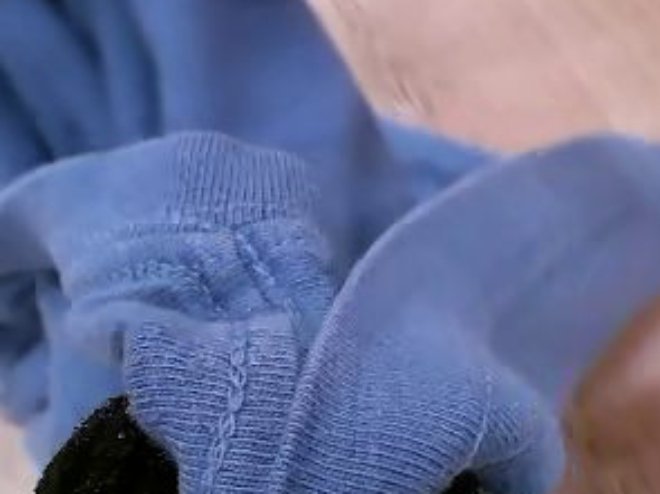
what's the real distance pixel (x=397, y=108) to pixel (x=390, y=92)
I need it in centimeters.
1.0 cm
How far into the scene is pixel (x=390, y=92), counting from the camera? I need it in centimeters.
36.6 cm
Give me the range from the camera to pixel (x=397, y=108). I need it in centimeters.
36.1 cm
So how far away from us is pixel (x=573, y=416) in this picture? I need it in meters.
0.296 m
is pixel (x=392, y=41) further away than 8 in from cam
yes
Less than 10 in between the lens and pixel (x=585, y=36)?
no
